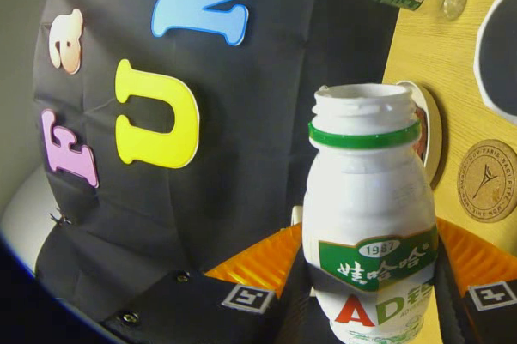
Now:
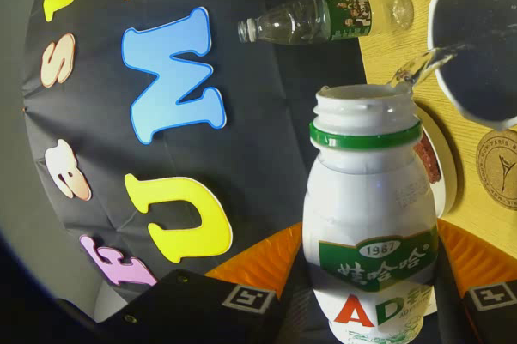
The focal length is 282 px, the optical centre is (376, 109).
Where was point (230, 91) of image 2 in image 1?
[258, 15]
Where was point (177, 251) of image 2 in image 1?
[133, 152]
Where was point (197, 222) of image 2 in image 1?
[167, 127]
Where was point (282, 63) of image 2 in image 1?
[317, 7]
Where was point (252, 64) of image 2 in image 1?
out of view
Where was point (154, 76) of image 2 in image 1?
out of view
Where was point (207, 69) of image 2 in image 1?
out of view
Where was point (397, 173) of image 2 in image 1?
moved
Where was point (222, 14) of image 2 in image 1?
out of view
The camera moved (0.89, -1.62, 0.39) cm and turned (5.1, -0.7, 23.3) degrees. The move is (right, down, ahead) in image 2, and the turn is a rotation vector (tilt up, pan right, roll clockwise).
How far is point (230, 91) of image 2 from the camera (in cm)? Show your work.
Match in image 1: (258, 15)
Lens distortion: too large to triangulate
Depth ≈ 61.9 cm
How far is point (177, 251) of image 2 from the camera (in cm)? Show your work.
Match in image 1: (133, 152)
Lens distortion: too large to triangulate
Depth ≈ 56.4 cm
